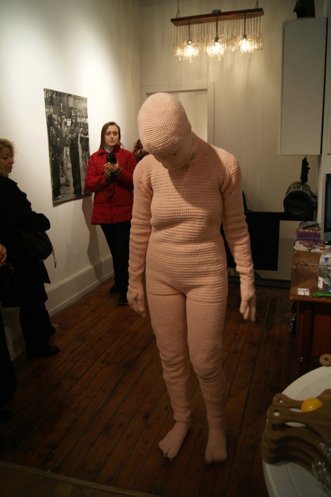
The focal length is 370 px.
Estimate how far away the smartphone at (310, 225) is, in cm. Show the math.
Edges: (299, 225), (318, 225)
Physical size across the line of sight ≈ 13.1 cm
Size in the image = 318 - 299 = 19 px
Distance from the camera = focal length · physical size / size in the image = 370 · 13.1 / 19 = 255.1 cm
